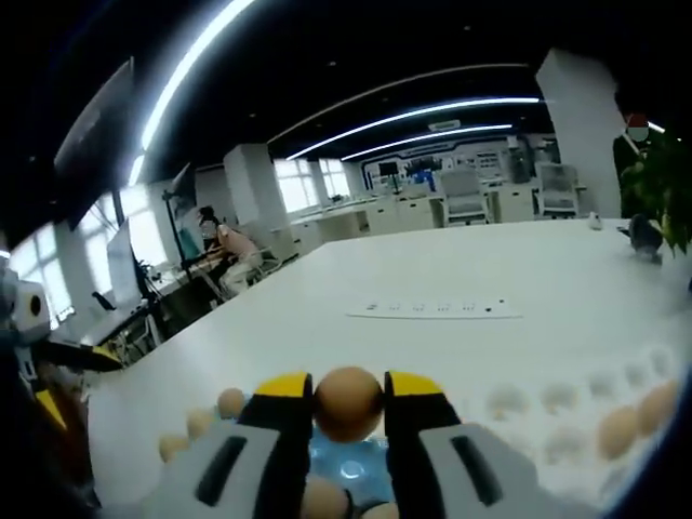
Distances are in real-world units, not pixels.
Input: distance between pixel 411,386 and pixel 482,267?
Output: 0.43m
Input: How far into the scene is pixel 276,313, counting from the camera?
Output: 0.48m
Input: does pixel 364,163 exceed 8m in distance from the camera
Output: No
Input: Compared with pixel 411,386, is pixel 242,248 farther from the camera?
Output: Yes
Input: camera to pixel 482,267 distance pls
Output: 0.43m
